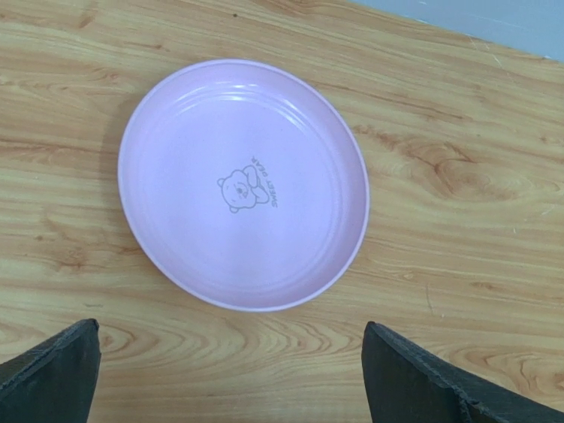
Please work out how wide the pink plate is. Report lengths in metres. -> 0.199 m
